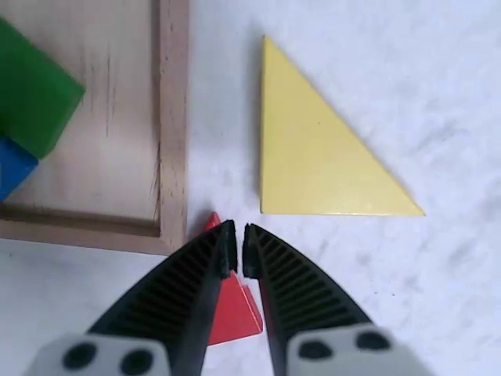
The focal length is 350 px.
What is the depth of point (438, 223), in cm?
15.9
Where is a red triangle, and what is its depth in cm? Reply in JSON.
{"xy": [237, 316], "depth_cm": 17.2}
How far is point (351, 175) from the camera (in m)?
0.142
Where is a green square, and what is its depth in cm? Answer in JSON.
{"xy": [41, 95], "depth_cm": 13.1}
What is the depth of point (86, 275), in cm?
17.5
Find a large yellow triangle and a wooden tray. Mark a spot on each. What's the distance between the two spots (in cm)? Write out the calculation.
Large yellow triangle: at (318, 170), depth ≈ 14.1 cm
Wooden tray: at (106, 189), depth ≈ 15.4 cm
Gap in the image plane ≈ 9.0 cm
Depth gap = 15.4 - 14.1 = 1.3 cm
Straight-line distance = sqrt(gap in the image plane^2 + depth gap^2) = sqrt(9.0^2 + 1.3^2) = 9.1 cm
